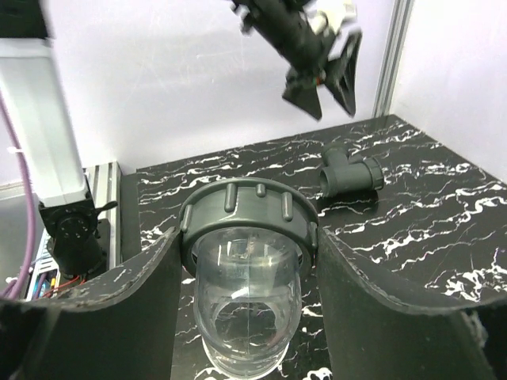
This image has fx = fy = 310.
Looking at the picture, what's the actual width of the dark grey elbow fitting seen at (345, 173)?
approx. 110 mm
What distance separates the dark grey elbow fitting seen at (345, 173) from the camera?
approx. 579 mm
